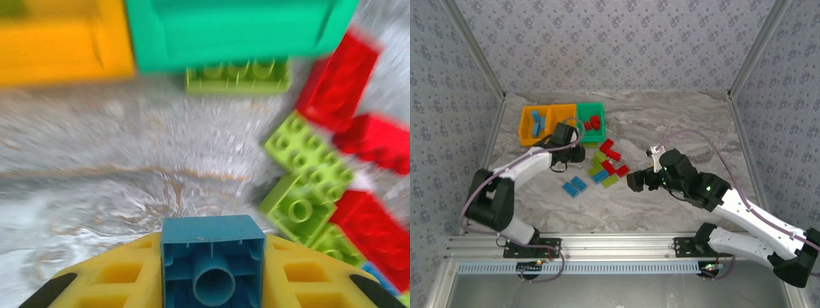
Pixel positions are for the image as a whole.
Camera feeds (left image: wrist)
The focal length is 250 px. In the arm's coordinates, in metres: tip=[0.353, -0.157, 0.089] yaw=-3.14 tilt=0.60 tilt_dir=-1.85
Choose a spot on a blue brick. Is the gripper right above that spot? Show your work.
Blue brick: at (213, 246)
Spot straight below the gripper: (211, 249)
Error right in the image: about -0.003 m
Error up in the image: about 0.005 m
Image right, in the arm's axes = (cos(yaw), sin(yaw)) = (cos(-3.14), sin(-3.14)) = (-1.000, -0.002)
Image up, in the arm's axes = (-sin(yaw), cos(yaw)) = (0.002, -1.000)
Move = error right * image right + error up * image up = -0.003 * (-1.000, -0.002) + 0.005 * (0.002, -1.000) = (0.003, -0.005) m
Target = tip + move = (0.353, -0.157) + (0.003, -0.005) = (0.356, -0.162) m
Distance to move = sqrt(0.003^2 + (-0.005)^2) = 0.006 m
Lined up (within 0.02 m)? 0.006 < 0.02, so yes
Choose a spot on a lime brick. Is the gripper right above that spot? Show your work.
Lime brick: at (237, 77)
Spot straight below the gripper: (211, 249)
Error right in the image: about 0.024 m
Error up in the image: about 0.088 m
Image right, in the arm's axes = (cos(yaw), sin(yaw)) = (cos(-3.14), sin(-3.14)) = (-1.000, -0.002)
Image up, in the arm's axes = (-sin(yaw), cos(yaw)) = (0.002, -1.000)
Move = error right * image right + error up * image up = 0.024 * (-1.000, -0.002) + 0.088 * (0.002, -1.000) = (-0.024, -0.088) m
Target = tip + move = (0.353, -0.157) + (-0.024, -0.088) = (0.329, -0.245) m
Distance to move = sqrt((-0.024)^2 + (-0.088)^2) = 0.091 m
Lined up (within 0.02 m)? 0.091 >= 0.02, so no
